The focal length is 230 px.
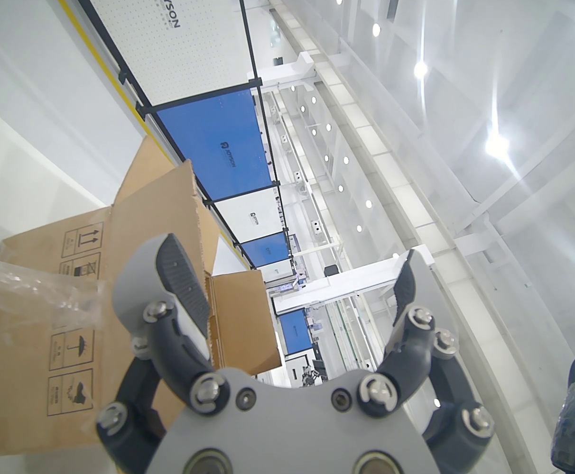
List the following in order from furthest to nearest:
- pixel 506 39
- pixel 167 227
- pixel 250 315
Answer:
pixel 506 39 > pixel 250 315 > pixel 167 227

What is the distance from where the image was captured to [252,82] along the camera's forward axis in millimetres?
2065

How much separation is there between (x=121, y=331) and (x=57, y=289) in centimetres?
9.1

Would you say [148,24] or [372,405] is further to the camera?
[148,24]

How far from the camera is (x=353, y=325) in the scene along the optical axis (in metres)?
7.221

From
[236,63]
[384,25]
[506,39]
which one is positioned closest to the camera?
[236,63]

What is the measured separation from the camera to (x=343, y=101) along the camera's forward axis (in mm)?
6343

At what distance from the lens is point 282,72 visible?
683.9 cm

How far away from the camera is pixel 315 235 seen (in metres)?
7.324

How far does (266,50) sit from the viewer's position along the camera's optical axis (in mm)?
7310

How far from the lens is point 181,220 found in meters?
0.212

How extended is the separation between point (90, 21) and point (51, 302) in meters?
2.361

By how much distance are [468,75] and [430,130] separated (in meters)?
1.158

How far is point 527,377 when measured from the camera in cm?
348.2

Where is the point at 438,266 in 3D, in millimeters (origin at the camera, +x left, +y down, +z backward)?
(-3077, 599, -4479)

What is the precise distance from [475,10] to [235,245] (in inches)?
220.05

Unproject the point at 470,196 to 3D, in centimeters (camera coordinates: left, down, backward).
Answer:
(-343.8, -76.6, -405.9)

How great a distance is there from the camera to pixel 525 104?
9.273ft

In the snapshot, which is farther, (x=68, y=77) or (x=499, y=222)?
(x=499, y=222)

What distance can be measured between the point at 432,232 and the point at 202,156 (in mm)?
4743

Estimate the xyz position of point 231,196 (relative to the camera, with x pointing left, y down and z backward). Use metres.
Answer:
(0.799, -0.586, -3.294)

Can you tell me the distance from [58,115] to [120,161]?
0.464 meters

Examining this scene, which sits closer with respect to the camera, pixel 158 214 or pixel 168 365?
pixel 168 365
